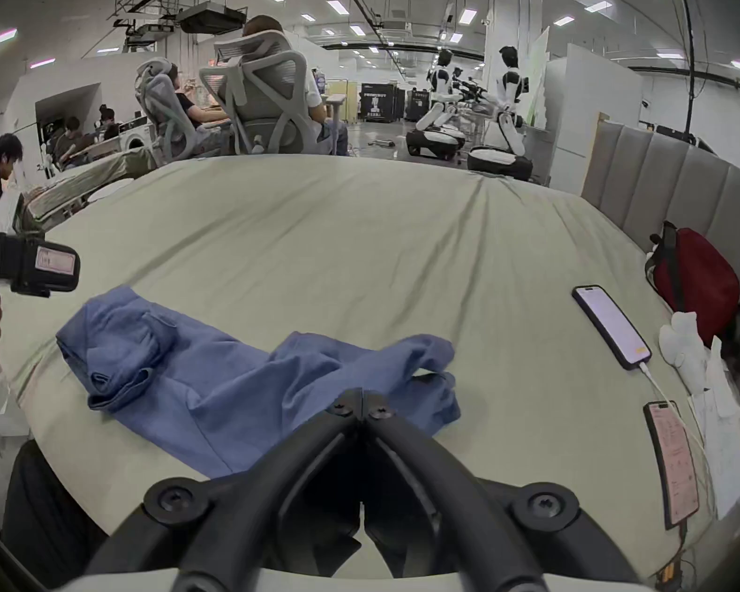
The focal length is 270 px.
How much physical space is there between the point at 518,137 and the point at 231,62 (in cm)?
269.9

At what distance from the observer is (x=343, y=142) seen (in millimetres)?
1585

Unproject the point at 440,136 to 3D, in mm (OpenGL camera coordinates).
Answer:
(926, 2059, -2988)

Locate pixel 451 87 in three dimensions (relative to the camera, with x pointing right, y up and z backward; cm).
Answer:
(104.3, 258.3, -255.1)

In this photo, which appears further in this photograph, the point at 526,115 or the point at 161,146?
the point at 526,115

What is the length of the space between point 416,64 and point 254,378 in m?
7.805

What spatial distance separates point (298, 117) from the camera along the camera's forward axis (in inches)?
38.07

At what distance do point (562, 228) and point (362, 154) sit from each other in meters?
3.208

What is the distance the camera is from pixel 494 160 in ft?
7.351

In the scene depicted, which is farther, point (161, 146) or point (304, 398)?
point (161, 146)

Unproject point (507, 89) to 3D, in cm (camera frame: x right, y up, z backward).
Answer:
(132.9, 193.2, -180.5)

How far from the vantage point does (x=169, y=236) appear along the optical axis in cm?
41.4

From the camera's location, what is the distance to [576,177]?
6.987 feet

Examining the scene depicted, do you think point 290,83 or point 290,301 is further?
point 290,83

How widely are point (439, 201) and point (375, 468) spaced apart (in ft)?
1.947

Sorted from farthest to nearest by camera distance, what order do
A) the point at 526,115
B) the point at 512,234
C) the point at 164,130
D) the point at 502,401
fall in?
the point at 526,115 → the point at 164,130 → the point at 512,234 → the point at 502,401

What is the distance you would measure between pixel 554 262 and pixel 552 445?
13.48 inches

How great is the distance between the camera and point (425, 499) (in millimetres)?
53

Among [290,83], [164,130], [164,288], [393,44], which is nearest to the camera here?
[164,288]

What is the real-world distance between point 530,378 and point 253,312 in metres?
0.308

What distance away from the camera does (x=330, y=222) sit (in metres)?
0.467

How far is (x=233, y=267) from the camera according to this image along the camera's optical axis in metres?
0.348

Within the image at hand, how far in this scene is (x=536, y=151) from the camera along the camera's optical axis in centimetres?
253.5
